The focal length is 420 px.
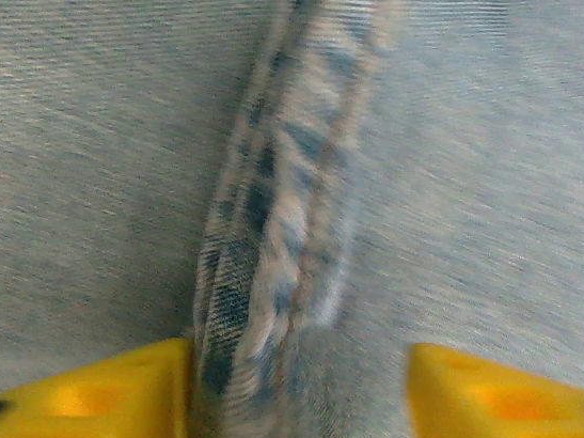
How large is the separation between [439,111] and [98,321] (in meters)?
0.109

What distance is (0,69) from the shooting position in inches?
3.65

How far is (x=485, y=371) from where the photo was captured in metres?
0.076

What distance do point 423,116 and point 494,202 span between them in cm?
3.8

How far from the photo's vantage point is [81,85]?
0.099m

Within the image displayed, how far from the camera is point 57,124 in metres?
0.099

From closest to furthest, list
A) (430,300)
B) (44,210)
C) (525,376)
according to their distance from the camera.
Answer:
(525,376), (44,210), (430,300)

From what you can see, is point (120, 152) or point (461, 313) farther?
point (461, 313)

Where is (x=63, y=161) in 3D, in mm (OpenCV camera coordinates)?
(-55, -14, 100)

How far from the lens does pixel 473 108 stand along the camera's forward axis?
0.123 m

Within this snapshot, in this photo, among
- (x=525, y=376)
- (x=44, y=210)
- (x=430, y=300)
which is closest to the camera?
(x=525, y=376)

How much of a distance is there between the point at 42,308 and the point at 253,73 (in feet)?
0.258

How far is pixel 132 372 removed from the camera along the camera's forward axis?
2.97 inches

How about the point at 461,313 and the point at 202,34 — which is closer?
the point at 202,34

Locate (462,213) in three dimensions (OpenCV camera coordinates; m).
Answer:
(0.052, -0.002, 0.127)

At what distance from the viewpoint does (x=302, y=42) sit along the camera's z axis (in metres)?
0.102

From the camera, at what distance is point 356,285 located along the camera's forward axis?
0.396ft

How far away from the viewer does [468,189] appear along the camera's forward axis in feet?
0.414

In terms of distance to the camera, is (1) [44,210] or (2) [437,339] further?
(2) [437,339]

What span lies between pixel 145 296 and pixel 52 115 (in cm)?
5.0

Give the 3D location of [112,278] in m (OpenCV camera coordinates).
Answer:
(-0.046, 0.015, 0.108)

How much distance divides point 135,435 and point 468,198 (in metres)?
0.107

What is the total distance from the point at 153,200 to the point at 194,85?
0.031 metres
